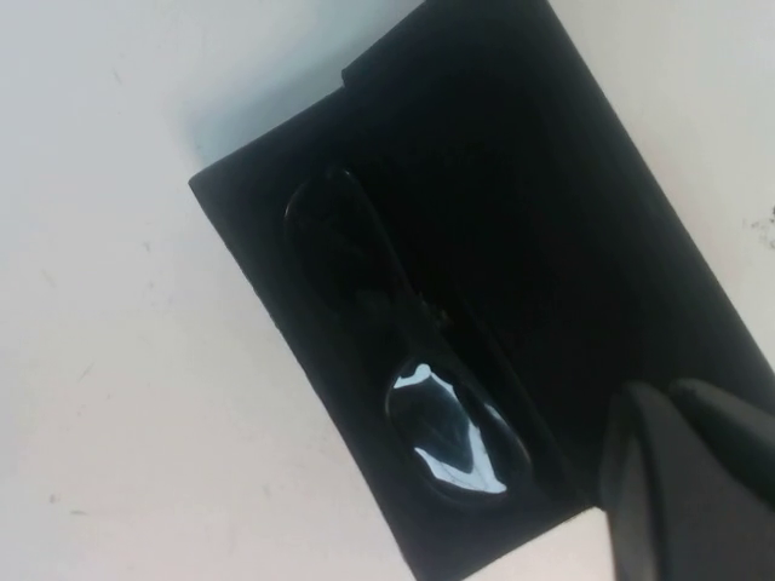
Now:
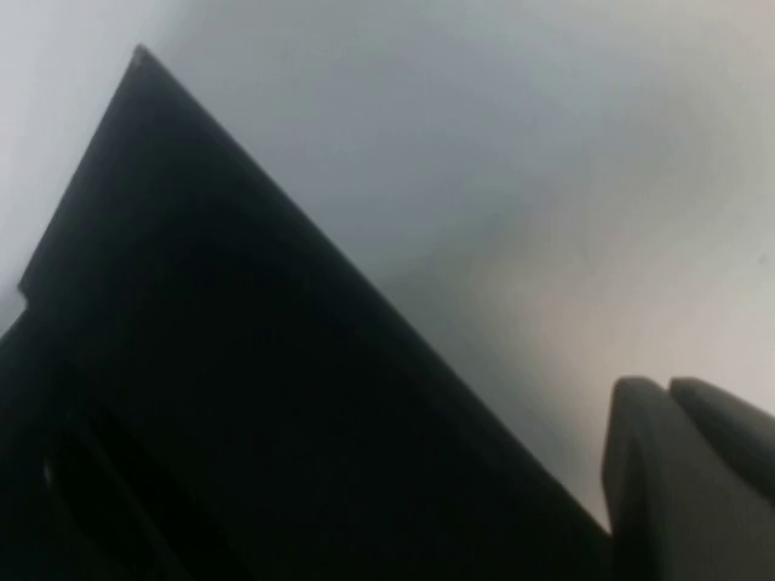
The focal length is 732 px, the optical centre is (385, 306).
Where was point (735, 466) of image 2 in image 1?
on the gripper
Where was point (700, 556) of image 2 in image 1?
on the gripper
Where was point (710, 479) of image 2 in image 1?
on the gripper
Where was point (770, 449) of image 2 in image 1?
on the gripper
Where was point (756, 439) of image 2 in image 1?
on the gripper
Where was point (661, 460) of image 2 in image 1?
on the gripper
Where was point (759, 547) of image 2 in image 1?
on the gripper
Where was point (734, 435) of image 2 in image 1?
on the gripper
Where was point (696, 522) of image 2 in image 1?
on the gripper
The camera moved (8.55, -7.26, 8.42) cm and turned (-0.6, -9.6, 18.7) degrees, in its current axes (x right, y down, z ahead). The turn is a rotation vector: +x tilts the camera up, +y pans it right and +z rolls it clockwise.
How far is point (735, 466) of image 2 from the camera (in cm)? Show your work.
Same point in image 1: it moves with the camera, so can't triangulate
Estimated depth ≈ 9.0 cm
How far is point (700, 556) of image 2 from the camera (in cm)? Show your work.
Same point in image 1: it moves with the camera, so can't triangulate
Estimated depth ≈ 6.5 cm
